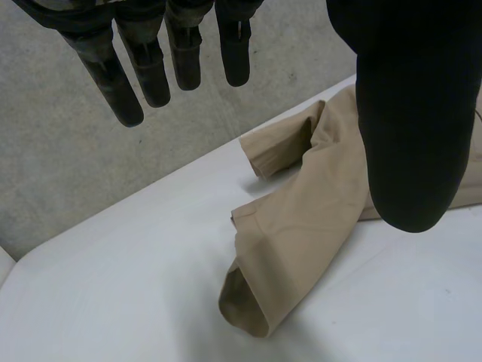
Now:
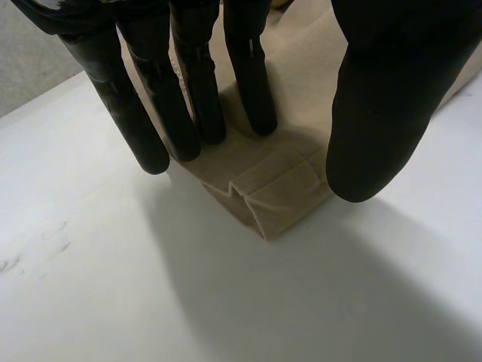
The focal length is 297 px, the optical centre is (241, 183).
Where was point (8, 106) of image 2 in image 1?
[95, 209]
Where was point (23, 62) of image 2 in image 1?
[115, 172]
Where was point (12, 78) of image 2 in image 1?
[103, 186]
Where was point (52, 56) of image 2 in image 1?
[138, 166]
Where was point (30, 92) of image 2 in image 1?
[115, 197]
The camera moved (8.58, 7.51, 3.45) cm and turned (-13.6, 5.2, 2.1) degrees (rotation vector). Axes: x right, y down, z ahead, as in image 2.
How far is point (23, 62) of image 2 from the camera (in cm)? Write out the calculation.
Same point in image 1: (115, 172)
Lens distortion: small
Without the rotation = (115, 172) rotated by (13.6, -5.2, -2.1) degrees = (75, 103)
Shift in x = 75 - 23 = 52 px
Pixels from centre = 75 - 241 = -166 px
Depth = (focal length × move right - pixels from centre × move ahead) / shift = (297 × 8.58 - (-166) × 3.45) / 52 = (2548.26 - (-572.7)) / 52 = 3120.96 / 52 = 60.0 cm
